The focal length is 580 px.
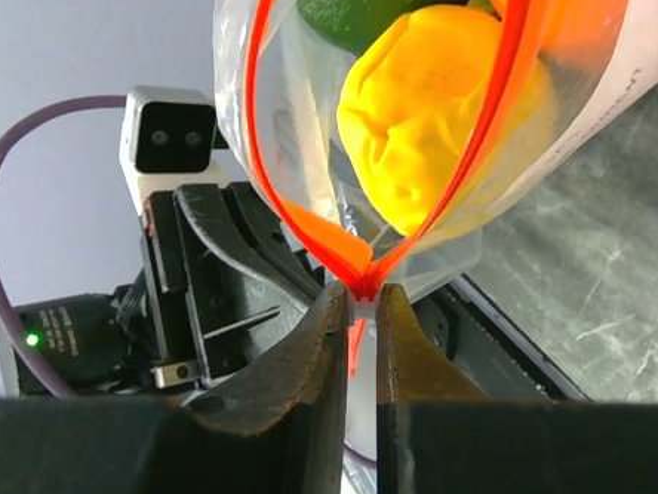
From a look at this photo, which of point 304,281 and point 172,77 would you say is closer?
point 304,281

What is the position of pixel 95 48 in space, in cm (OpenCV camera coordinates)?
(-23.4, -20.0, 59.8)

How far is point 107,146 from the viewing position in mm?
659

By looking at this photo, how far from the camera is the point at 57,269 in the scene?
717 mm

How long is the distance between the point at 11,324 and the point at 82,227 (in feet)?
1.380

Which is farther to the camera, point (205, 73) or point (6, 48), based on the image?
point (205, 73)

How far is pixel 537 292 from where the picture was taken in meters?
0.343

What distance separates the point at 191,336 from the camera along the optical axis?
0.963 ft

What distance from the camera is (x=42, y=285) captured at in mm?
721

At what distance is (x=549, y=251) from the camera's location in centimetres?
32.2

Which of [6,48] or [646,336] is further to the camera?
[6,48]

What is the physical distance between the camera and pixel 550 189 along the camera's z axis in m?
0.304

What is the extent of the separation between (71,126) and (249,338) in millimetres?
458

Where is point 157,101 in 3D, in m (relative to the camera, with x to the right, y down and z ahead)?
(-0.086, -0.073, 0.299)

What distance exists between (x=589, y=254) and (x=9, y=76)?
21.94 inches

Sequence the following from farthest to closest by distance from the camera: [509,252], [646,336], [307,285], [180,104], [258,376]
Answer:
1. [509,252]
2. [180,104]
3. [646,336]
4. [307,285]
5. [258,376]

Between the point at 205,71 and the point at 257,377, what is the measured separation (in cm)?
61.7

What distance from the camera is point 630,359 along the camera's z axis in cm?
28.6

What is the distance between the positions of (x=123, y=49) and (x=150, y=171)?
35.5 cm

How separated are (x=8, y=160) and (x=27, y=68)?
3.99 inches

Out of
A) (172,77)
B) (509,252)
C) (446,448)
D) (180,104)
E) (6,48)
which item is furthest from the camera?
(172,77)

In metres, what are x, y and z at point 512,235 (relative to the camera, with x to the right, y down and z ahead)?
(0.113, -0.007, 0.350)

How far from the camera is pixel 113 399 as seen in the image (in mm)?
36
